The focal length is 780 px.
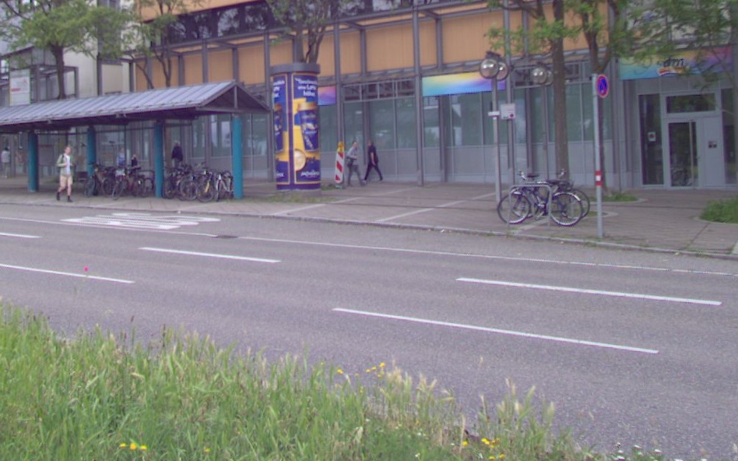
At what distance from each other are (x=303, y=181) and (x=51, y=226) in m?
8.15

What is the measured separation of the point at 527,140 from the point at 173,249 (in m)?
18.6

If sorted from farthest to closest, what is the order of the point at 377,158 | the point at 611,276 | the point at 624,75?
the point at 377,158 → the point at 624,75 → the point at 611,276

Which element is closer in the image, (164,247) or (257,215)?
(164,247)

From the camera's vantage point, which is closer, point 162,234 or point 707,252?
point 707,252

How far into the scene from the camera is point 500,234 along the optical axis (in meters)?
16.1

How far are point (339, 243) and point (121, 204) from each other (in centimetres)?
1142

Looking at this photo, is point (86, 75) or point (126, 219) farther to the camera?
point (86, 75)

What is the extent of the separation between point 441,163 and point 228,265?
800 inches

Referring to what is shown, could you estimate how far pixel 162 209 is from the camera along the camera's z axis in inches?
876

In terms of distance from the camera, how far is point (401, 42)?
31481 mm

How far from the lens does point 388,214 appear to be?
20.0 meters

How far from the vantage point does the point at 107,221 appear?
64.7ft

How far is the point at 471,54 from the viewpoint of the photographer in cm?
3024

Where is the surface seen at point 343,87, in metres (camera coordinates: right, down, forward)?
(-1.00, -5.42, 30.23)

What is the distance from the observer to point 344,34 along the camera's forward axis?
32.6m

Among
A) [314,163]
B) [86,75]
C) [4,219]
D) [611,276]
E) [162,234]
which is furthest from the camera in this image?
[86,75]

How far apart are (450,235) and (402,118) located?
16.1 metres

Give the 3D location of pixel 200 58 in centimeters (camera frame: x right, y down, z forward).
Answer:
(-809, -803, 3623)

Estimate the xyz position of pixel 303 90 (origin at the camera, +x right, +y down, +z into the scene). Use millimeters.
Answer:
(-2009, -4186, 23750)

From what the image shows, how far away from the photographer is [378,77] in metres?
32.1

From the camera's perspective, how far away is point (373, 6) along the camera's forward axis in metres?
32.7

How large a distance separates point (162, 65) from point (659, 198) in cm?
2399
